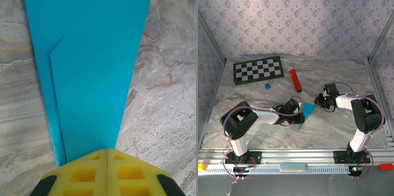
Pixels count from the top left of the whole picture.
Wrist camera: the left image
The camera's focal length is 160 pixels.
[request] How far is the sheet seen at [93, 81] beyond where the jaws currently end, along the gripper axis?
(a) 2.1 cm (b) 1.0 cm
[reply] (b)
